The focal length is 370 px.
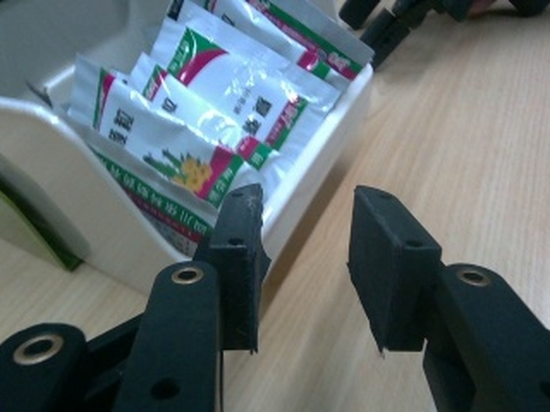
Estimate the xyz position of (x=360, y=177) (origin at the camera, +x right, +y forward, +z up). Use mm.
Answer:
(47, 206, 16)

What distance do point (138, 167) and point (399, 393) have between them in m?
0.128

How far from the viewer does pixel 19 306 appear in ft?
0.648

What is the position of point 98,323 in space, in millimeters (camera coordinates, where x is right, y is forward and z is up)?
(-85, 177, -57)

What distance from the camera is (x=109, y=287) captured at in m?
0.192

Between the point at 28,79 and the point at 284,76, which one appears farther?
the point at 28,79

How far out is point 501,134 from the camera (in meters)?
0.203

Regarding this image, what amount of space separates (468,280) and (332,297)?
93 mm

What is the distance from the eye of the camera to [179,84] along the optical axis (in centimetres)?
15.7

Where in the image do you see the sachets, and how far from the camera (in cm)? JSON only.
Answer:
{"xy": [203, 103], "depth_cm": 15.5}

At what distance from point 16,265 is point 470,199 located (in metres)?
0.256

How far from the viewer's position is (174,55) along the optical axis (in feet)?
0.526

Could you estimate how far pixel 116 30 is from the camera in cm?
21.6

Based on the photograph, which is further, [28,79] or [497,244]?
[28,79]

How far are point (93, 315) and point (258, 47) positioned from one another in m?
0.148

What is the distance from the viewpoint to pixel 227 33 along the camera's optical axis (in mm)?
157

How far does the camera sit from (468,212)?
0.567 ft

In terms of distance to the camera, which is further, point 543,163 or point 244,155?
point 543,163
